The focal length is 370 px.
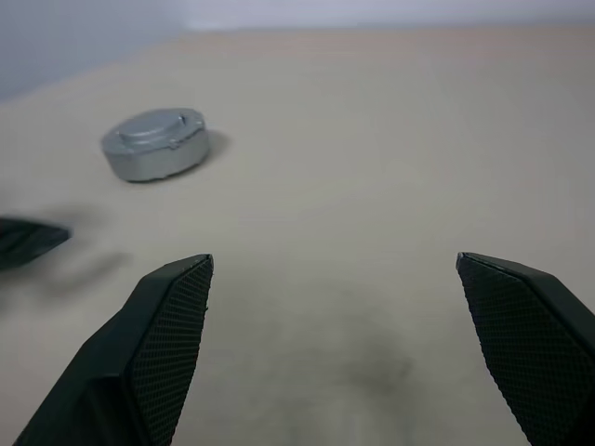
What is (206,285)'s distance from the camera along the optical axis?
9.9 cm

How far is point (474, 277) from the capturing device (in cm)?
9.4

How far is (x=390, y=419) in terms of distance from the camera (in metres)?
0.13

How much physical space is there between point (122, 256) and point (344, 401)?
0.17 meters

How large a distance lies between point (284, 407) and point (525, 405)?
9.4 centimetres

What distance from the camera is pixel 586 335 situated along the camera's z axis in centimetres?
6.1

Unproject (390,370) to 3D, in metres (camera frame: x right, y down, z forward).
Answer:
(0.040, 0.060, 0.149)

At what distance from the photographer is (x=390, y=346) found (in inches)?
6.16

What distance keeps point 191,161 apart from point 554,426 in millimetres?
292

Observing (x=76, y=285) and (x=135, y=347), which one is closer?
(x=135, y=347)

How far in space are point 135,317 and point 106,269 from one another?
0.600 ft

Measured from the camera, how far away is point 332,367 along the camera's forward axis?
15.4 centimetres

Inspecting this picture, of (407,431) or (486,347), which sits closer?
(486,347)

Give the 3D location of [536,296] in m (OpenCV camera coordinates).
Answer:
(0.048, 0.014, 0.070)

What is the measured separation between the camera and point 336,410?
0.14m

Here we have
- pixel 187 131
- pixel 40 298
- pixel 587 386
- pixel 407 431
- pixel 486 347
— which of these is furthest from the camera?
pixel 187 131

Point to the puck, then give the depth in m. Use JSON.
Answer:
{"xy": [152, 138], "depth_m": 0.292}

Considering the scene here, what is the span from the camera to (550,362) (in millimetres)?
66
